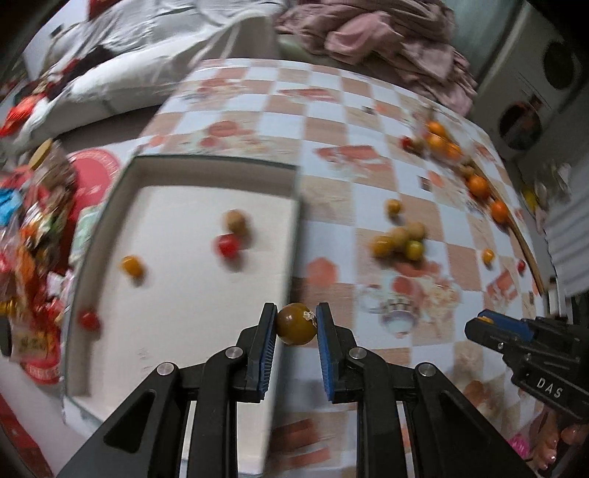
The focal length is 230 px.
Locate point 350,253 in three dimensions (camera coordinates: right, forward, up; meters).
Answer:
(0.055, 0.229, -0.003)

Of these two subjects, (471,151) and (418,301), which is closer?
(418,301)

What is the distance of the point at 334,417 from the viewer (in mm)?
165

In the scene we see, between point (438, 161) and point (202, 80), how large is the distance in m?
0.480

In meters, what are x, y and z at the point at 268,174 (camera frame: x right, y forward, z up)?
(-0.030, 0.233, 0.083)

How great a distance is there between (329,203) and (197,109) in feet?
0.902

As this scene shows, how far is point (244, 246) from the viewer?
215mm

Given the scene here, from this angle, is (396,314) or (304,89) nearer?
(396,314)

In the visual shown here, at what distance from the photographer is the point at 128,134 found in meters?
0.955

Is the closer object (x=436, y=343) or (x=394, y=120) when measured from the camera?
(x=436, y=343)

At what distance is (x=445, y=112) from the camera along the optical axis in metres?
0.401

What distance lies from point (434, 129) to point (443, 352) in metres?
0.365

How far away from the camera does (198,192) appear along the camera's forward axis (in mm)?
233

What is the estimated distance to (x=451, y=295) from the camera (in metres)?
0.225

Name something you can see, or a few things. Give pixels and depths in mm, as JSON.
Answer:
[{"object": "tan fruit", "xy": [235, 220], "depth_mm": 200}, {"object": "red tomato", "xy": [228, 246], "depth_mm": 193}, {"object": "white tray", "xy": [183, 294], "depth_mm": 188}, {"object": "dark brown-green fruit", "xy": [295, 324], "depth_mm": 109}]

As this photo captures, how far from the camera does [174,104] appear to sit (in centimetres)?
30.2

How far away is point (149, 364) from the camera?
157 millimetres

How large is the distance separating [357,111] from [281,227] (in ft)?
0.901
